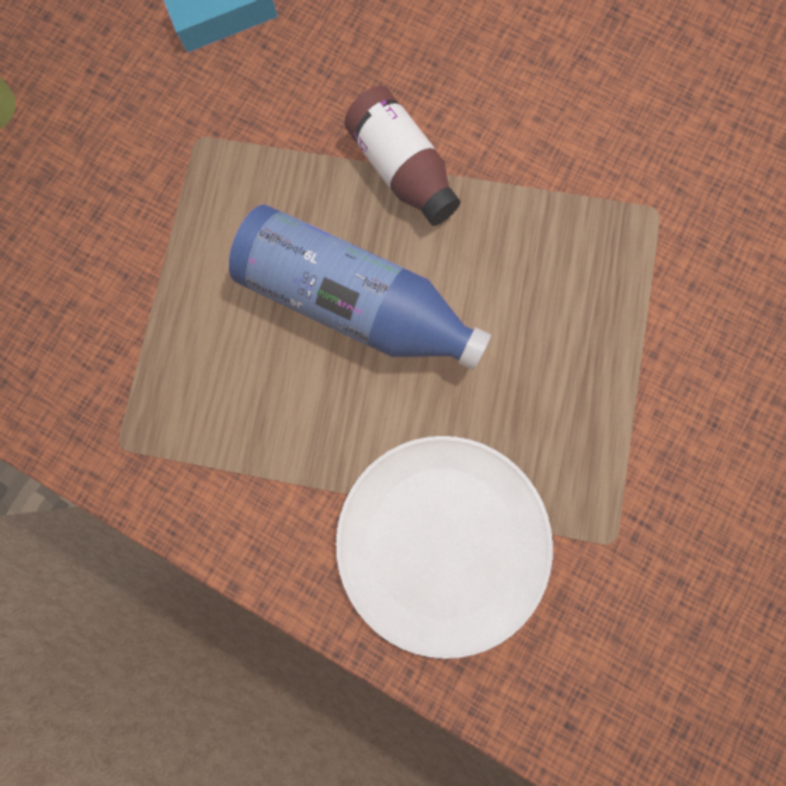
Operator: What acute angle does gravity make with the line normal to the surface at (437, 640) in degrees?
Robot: 22
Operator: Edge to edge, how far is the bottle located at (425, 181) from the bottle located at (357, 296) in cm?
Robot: 5
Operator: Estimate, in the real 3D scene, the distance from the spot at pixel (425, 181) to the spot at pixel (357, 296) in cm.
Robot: 11
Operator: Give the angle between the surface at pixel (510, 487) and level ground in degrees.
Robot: 19
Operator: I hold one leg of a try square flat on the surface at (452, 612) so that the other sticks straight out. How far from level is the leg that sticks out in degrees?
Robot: 89
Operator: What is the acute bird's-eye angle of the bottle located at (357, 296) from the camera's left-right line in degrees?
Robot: 26
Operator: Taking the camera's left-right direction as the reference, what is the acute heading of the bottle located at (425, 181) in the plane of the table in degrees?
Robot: 55
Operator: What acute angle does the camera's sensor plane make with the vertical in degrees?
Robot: 82
